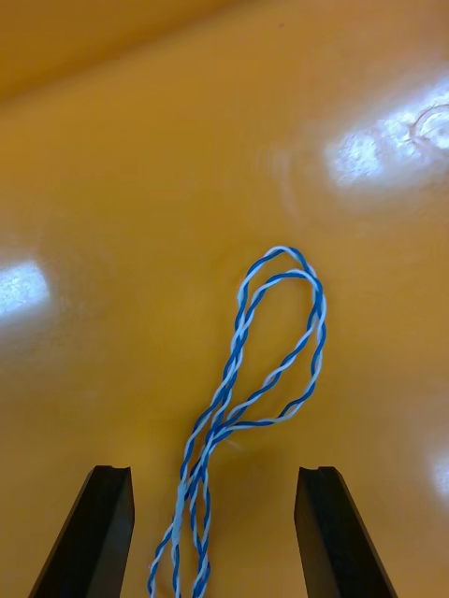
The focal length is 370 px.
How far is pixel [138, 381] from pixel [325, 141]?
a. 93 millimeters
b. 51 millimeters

a.

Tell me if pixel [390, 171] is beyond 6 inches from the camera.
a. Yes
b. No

b.

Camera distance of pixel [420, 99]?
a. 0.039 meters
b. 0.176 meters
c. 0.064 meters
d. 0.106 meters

d.

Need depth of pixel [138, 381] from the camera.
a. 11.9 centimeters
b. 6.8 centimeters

a.

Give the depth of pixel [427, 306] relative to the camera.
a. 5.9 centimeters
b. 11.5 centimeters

b.

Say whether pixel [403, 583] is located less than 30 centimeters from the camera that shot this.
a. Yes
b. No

a.

